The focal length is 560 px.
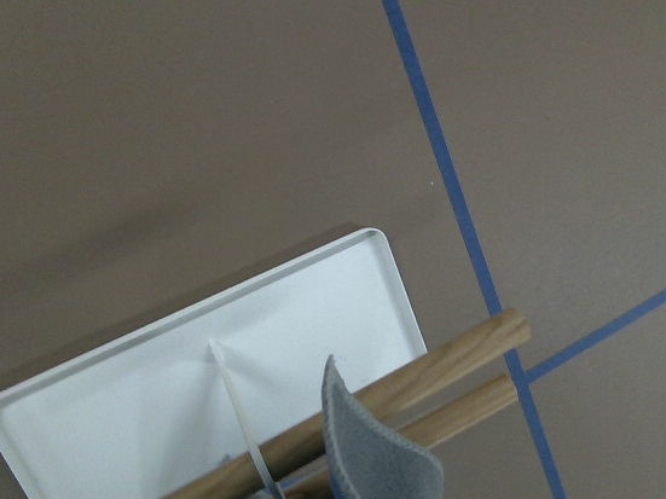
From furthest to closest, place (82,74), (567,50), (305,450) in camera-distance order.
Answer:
(567,50)
(82,74)
(305,450)

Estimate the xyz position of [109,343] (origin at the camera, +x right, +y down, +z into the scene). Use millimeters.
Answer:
(-123, 52, 308)

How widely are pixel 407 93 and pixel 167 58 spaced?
0.143m

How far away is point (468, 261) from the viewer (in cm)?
37.7

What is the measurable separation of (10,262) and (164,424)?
4.84 inches

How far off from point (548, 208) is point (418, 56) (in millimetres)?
139

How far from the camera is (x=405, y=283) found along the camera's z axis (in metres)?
0.365

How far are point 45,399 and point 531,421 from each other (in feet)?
1.064

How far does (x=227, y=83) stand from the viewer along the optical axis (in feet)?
1.035

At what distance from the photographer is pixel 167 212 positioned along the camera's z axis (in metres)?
0.312

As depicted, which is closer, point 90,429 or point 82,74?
point 82,74

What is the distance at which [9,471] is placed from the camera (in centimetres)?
30.0

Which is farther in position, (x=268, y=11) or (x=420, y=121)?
(x=420, y=121)

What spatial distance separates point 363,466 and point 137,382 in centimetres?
20.8

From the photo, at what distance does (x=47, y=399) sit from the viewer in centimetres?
30.2

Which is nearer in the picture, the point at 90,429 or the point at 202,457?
the point at 90,429

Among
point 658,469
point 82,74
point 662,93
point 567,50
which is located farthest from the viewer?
point 658,469

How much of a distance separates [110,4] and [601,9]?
12.33 inches

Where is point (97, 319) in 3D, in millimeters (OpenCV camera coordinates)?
(-129, 39, 306)

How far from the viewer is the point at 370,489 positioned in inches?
5.65

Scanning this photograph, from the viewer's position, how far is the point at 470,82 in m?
0.361

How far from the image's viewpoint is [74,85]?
0.290 meters

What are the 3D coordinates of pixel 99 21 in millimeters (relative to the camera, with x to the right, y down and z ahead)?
(-120, -118, 290)
